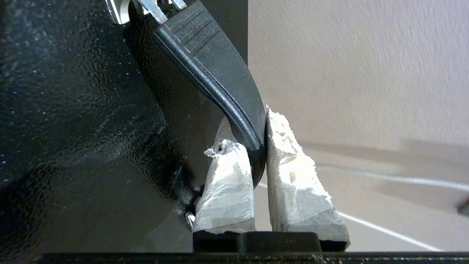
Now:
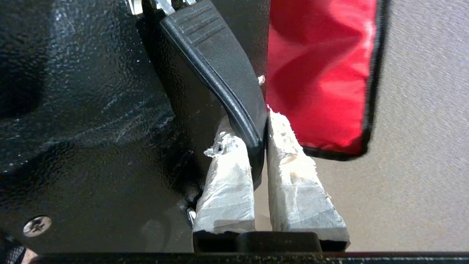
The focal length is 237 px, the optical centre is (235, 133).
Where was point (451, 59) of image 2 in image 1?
out of view
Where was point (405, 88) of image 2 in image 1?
out of view
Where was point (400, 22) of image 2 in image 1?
out of view
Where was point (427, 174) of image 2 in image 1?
out of view
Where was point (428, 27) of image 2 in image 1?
out of view
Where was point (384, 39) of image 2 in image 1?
out of view
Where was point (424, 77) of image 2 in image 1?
out of view
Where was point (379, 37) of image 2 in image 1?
out of view
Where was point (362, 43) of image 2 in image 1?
out of view
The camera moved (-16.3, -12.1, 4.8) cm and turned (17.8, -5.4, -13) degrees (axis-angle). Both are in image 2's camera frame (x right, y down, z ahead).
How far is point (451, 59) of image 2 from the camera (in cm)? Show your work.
Match in image 1: out of view, so can't triangulate
Depth by eye ≈ 19.4 cm
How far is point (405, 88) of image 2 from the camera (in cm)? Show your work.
Match in image 1: out of view, so can't triangulate
Depth by eye ≈ 22.3 cm
